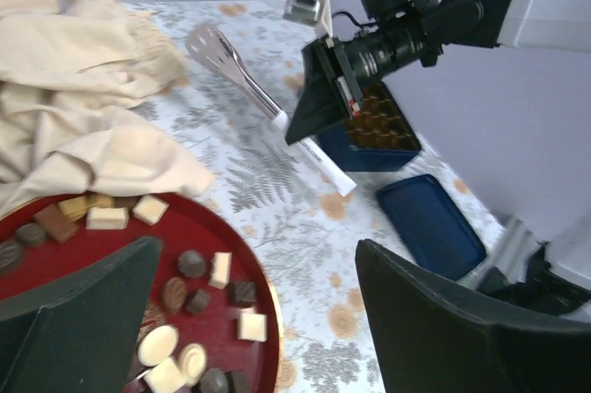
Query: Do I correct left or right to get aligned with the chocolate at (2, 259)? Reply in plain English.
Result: Relative to my fingers, the chocolate at (2, 259) is on my left.
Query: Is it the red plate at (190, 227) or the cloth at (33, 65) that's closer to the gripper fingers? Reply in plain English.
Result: Of the cloth and the red plate, the fingertips are closer to the red plate.
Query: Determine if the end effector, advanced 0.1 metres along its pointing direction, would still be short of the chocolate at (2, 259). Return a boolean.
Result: False
